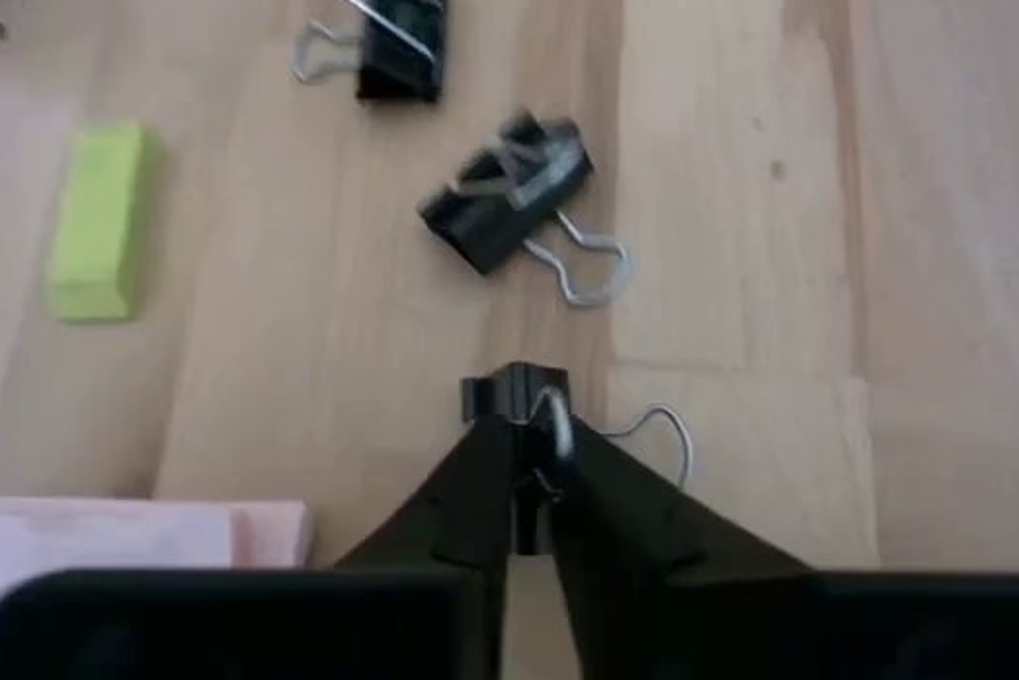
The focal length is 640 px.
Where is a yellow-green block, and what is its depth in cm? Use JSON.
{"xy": [96, 223], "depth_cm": 14.7}
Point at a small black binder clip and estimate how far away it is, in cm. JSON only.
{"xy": [506, 391], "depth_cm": 11.8}
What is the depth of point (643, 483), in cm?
7.6
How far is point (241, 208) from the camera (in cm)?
14.8
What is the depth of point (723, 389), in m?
0.121
